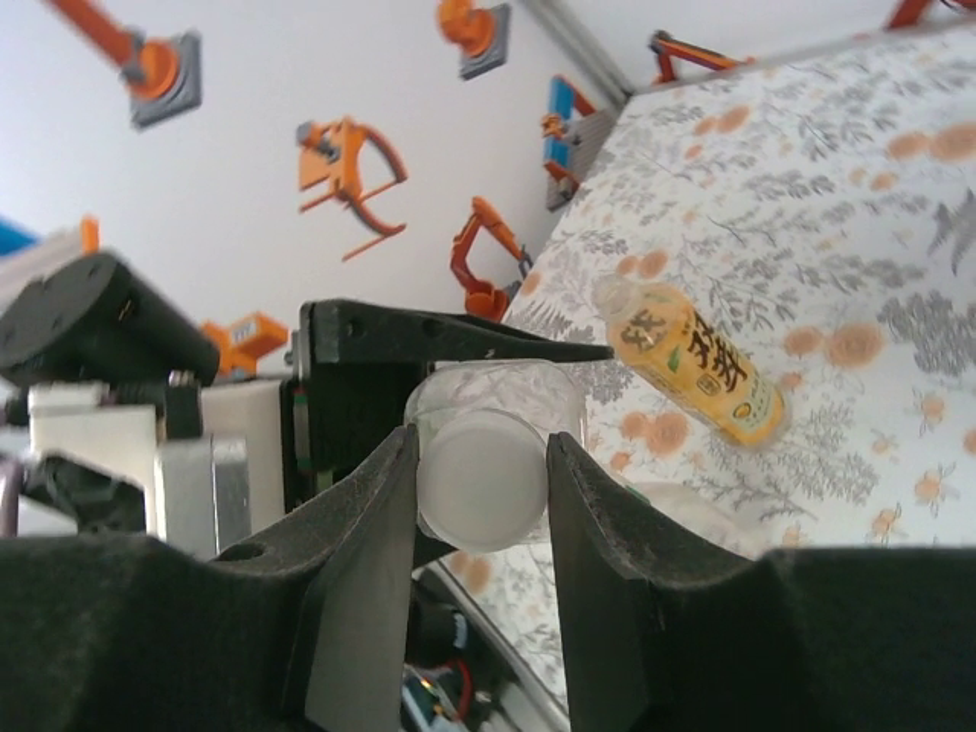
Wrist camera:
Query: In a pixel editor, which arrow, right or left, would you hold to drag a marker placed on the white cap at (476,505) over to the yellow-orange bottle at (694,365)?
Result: right
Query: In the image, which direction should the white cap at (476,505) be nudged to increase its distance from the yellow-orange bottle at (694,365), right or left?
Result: left
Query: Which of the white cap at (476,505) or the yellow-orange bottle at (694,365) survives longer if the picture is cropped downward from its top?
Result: the white cap
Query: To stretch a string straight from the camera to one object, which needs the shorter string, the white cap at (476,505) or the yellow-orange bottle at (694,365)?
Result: the white cap
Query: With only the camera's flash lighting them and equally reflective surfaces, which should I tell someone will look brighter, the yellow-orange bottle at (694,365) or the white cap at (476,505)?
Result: the white cap
